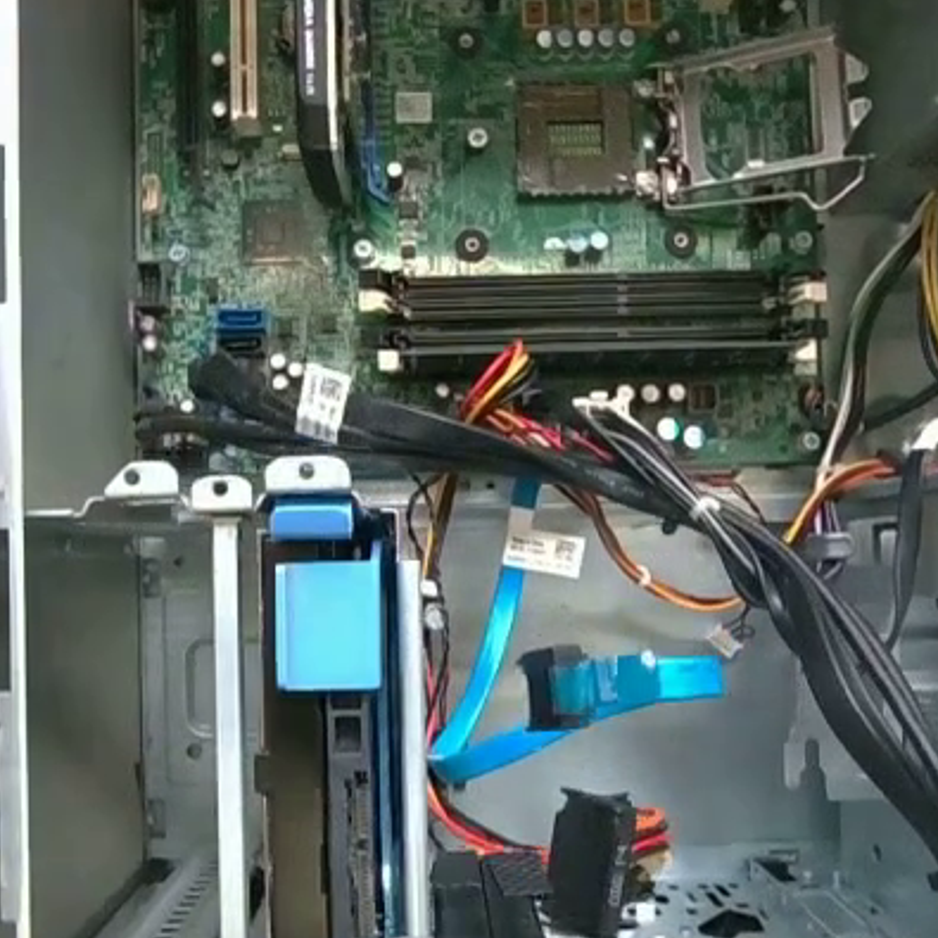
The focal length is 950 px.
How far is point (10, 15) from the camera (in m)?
0.188
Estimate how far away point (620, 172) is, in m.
0.337
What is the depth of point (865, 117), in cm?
31.2
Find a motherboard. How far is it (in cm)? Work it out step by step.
Location: (419, 160)
Edge pixels: (139, 205), (816, 210)
Span in pixels = √((816 − 139)² + (210 − 205)²) = 677 px
Real span ≈ 24.2 cm
Distance from the camera = focal length × real span / span in pixels = 950 × 24.2 / 677 = 34.0 cm
